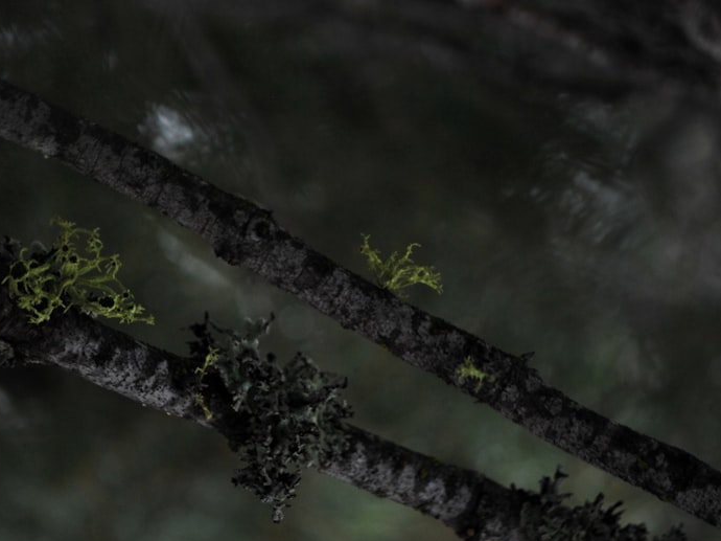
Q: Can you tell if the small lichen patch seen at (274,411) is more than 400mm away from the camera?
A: no
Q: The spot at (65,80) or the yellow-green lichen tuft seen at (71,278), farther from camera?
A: spot at (65,80)
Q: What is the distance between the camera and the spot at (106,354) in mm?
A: 252
